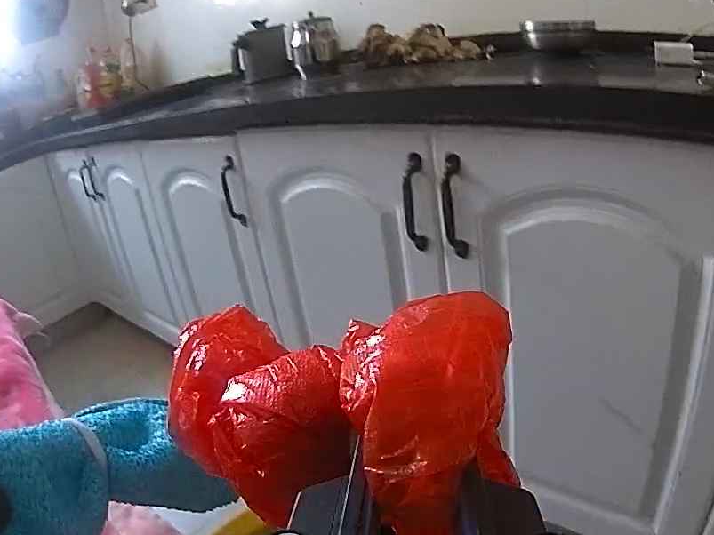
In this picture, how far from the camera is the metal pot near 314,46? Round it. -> about 1.06 m
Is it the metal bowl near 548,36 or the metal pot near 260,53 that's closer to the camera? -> the metal bowl
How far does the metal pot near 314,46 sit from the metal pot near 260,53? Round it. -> about 0.36 m
